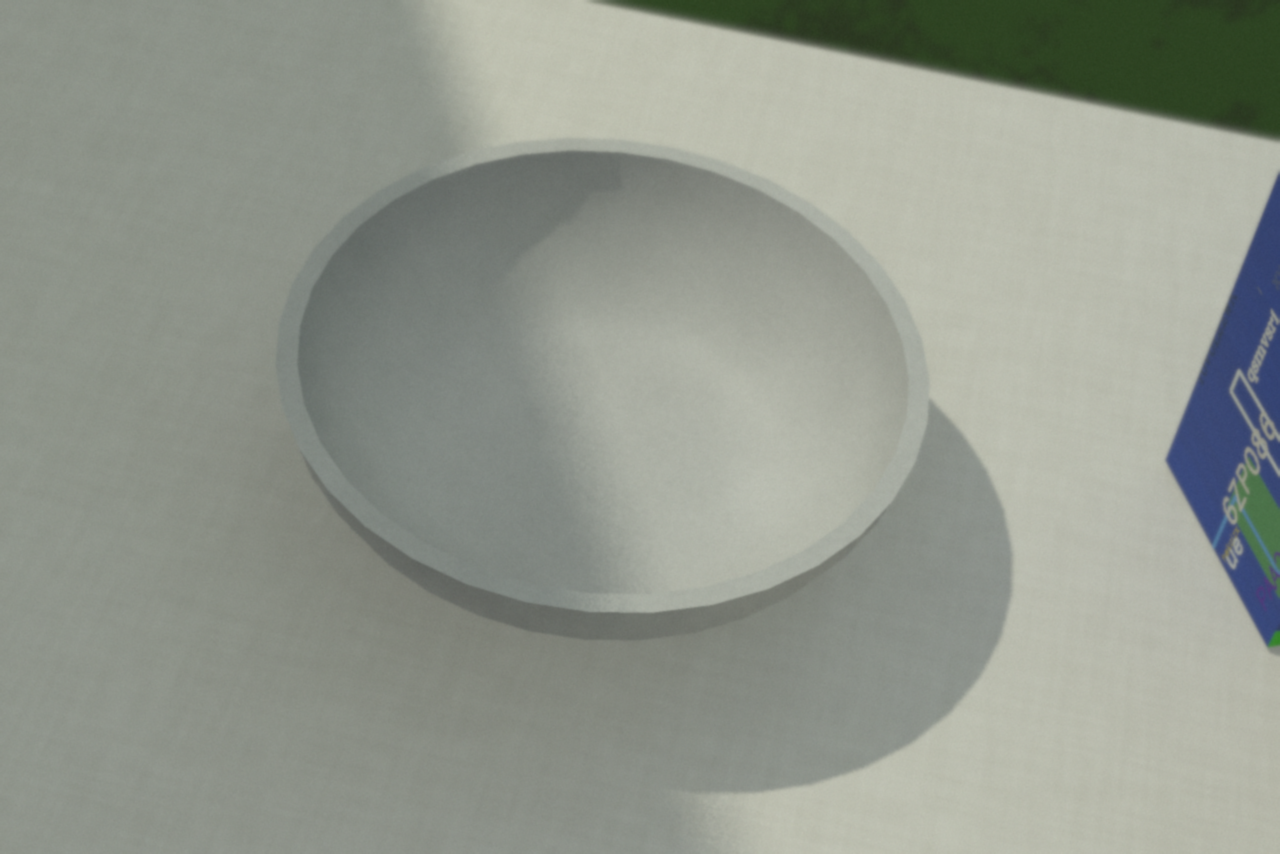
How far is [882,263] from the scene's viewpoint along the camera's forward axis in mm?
377

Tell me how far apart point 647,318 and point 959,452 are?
53 millimetres

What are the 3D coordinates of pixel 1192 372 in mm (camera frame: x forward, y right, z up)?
(366, 90, 9)

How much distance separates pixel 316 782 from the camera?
300 mm

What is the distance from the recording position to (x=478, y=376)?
0.346 m

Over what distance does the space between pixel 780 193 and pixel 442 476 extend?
6.8 cm

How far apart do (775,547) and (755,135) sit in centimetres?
10.1

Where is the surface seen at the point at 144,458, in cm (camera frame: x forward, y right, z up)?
(33.5, -7.4, -0.5)

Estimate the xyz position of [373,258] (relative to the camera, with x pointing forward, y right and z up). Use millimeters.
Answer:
(337, -40, 25)

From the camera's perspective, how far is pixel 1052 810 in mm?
307

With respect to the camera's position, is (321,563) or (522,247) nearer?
(321,563)

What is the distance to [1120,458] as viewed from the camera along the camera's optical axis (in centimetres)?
35.2

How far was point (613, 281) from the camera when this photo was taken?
0.355 meters

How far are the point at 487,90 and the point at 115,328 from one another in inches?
3.33

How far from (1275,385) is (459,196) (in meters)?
0.124

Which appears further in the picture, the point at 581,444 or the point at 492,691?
the point at 581,444

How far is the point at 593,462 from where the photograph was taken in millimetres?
337

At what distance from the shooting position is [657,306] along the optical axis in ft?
1.162

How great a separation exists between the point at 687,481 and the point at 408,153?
0.088 metres

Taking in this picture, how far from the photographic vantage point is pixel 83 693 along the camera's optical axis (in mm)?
306

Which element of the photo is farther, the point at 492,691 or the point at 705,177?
the point at 705,177
